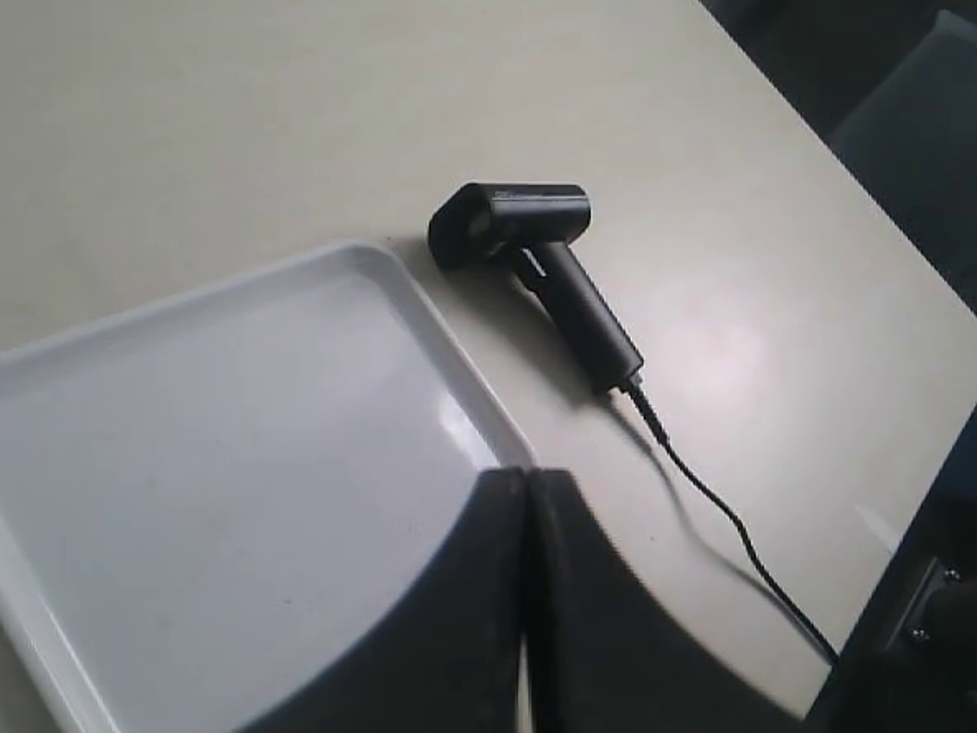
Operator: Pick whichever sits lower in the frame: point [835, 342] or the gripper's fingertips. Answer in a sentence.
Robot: In the frame, the gripper's fingertips appear lower than point [835, 342].
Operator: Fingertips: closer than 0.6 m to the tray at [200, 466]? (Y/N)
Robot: Y
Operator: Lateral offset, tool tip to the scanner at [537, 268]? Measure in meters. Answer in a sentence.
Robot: The off-center distance of the scanner at [537, 268] from the gripper centerline is 0.006 m right.
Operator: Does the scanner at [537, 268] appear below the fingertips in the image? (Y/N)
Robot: N.
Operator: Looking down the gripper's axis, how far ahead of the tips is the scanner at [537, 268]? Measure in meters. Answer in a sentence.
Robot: The along-axis distance from the fingertips to the scanner at [537, 268] works out to 0.418 m.
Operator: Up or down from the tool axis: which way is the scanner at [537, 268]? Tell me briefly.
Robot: Go down.
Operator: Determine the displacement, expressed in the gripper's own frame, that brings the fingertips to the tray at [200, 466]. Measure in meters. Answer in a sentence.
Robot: Move the gripper 0.156 m left, 0.134 m down and 0.238 m forward.
